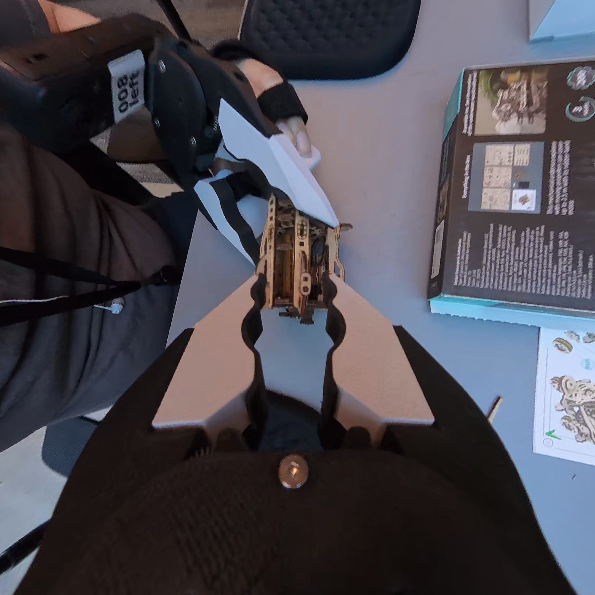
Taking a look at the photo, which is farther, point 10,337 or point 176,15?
point 176,15

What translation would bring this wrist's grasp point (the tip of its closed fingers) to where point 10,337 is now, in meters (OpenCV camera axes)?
(-0.245, 0.048, 0.061)

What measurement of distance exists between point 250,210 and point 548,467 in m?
0.318

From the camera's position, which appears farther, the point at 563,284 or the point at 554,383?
the point at 554,383

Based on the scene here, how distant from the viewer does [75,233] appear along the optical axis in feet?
0.891

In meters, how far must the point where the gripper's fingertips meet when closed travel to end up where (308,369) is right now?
0.119

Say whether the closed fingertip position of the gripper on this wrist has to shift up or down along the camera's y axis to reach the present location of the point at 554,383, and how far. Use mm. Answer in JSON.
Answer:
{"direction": "down", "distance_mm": 81}

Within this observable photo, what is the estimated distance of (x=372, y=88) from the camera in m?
0.255

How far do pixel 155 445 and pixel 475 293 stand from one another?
20.7 cm

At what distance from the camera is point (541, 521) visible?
0.189 meters

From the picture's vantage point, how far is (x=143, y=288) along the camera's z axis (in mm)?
332

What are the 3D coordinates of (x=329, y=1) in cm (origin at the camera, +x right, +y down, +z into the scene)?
(3.2, -29.9, 25.2)

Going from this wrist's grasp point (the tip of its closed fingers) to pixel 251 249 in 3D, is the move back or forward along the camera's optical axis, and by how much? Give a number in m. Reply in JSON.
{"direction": "forward", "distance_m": 0.060}

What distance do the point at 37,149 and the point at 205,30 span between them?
1493 millimetres

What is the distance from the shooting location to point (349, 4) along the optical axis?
0.248m

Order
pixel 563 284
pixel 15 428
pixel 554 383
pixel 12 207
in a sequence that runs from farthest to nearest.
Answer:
pixel 15 428 > pixel 12 207 > pixel 554 383 > pixel 563 284

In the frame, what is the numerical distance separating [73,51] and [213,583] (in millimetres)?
221

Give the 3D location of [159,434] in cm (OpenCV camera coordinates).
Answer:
(-3.4, 3.3, 6.1)

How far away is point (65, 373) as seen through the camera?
26.8 centimetres

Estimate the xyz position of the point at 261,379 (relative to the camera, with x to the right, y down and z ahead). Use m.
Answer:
(-0.011, 0.025, 0.075)

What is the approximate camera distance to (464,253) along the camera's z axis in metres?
0.185

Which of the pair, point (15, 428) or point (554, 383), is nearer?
point (554, 383)

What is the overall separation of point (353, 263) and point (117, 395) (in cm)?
37.4

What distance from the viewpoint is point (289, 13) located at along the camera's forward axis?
0.856ft

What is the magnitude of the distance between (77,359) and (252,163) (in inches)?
11.01

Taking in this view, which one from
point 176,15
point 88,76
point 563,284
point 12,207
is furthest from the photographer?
point 176,15

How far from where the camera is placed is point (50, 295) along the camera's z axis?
246 millimetres
